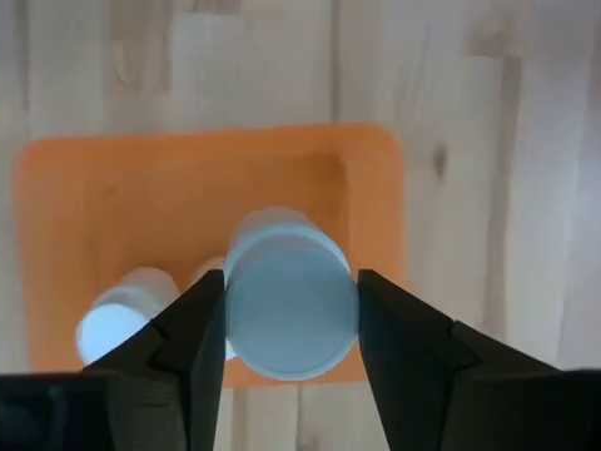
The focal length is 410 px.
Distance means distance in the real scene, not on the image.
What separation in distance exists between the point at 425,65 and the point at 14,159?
0.869 feet

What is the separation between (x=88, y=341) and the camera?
0.604 ft

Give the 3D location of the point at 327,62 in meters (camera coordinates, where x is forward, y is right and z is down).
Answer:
(0.258, 0.016, -0.102)

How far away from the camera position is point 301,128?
0.259m

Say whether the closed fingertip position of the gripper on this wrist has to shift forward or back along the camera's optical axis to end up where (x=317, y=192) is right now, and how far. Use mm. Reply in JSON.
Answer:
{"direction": "forward", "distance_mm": 154}

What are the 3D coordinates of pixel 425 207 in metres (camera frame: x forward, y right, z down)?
(0.275, 0.080, -0.012)

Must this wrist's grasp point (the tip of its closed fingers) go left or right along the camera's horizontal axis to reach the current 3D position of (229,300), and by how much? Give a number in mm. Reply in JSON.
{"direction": "left", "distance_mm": 18}

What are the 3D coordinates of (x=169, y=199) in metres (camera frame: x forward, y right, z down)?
(0.252, -0.083, -0.016)

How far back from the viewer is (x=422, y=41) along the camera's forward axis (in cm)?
26.4

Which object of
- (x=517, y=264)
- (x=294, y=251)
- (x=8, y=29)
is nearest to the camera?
(x=294, y=251)

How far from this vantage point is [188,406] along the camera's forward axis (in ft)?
0.209

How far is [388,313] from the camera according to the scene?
8.2cm

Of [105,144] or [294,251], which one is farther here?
[105,144]

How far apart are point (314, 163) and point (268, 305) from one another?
0.167m

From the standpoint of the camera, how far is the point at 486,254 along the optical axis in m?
0.283

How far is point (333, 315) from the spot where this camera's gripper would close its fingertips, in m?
0.010

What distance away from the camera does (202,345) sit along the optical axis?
0.069 m

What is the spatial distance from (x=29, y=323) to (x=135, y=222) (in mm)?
97

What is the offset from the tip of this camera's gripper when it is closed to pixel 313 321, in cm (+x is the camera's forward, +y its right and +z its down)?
(0.0, 0.4, 0.7)

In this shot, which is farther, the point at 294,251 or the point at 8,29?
the point at 8,29

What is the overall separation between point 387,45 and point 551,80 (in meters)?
0.110

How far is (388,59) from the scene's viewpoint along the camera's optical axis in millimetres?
263

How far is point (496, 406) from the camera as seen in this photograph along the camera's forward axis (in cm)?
5.3

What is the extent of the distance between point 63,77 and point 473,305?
30.3 centimetres

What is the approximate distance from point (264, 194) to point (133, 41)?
12.4cm

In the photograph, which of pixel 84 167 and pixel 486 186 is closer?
pixel 84 167

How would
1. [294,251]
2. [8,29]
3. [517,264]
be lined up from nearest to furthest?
[294,251], [8,29], [517,264]
